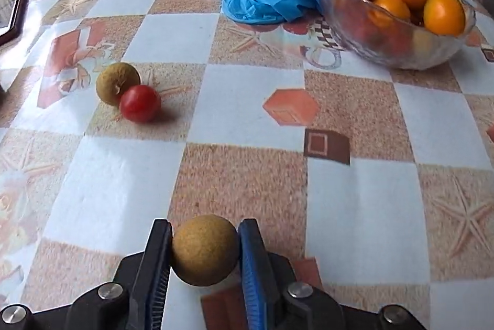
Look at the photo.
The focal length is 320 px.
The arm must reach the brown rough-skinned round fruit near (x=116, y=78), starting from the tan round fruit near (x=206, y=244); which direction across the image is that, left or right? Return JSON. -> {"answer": "left"}
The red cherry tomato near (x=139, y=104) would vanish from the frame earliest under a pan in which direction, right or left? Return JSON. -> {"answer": "right"}
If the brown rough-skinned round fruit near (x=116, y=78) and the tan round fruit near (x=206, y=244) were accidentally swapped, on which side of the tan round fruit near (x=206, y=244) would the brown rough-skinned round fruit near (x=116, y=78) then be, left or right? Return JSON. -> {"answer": "right"}
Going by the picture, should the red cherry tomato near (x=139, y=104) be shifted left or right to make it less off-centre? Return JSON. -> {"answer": "right"}
